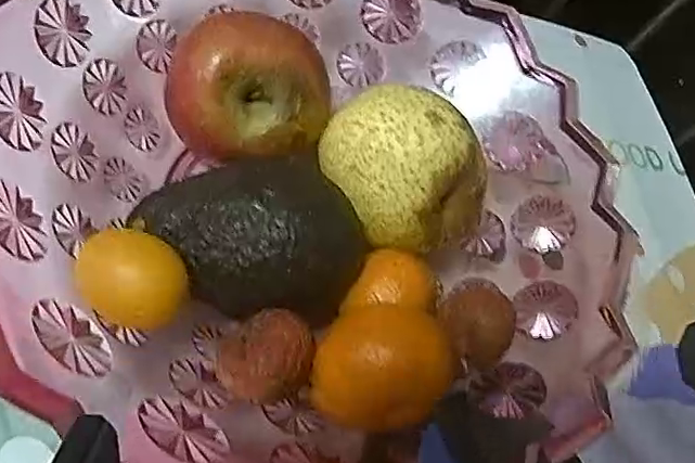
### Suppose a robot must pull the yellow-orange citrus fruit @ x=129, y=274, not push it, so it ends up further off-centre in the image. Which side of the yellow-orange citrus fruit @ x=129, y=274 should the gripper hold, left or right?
left

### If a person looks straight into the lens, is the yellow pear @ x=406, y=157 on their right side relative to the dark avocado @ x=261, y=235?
no

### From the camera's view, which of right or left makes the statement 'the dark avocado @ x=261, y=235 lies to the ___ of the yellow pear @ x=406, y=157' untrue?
right

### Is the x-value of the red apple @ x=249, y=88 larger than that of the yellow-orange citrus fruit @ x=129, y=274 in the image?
yes

